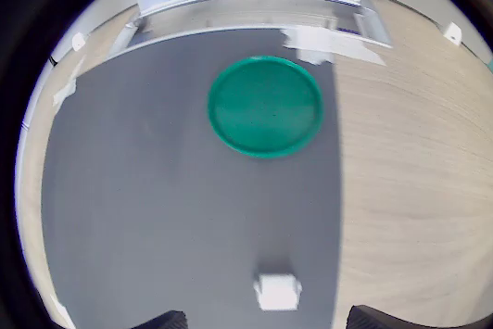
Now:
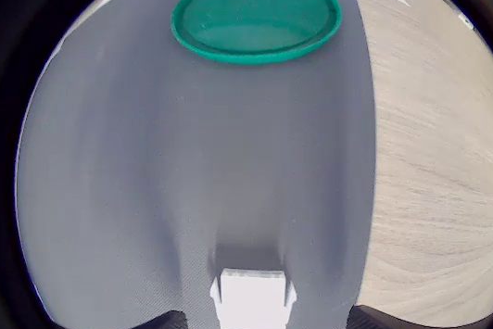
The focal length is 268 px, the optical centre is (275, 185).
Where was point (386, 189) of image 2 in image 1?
[350, 226]
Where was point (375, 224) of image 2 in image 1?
[345, 247]
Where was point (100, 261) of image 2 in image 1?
[173, 281]
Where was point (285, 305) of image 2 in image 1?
[294, 293]
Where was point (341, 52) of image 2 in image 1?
[322, 140]
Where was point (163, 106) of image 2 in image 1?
[215, 185]
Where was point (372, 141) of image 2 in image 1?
[341, 199]
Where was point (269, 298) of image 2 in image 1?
[285, 289]
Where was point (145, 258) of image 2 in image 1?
[211, 274]
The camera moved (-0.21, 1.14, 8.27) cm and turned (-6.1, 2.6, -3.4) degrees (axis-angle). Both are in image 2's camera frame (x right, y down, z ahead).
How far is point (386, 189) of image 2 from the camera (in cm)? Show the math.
Same point in image 1: (350, 226)
Lens distortion: too large to triangulate
Depth ≈ 10.0 cm
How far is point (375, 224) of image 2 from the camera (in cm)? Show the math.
Same point in image 1: (345, 247)
Lens distortion: too large to triangulate
Depth ≈ 9.9 cm
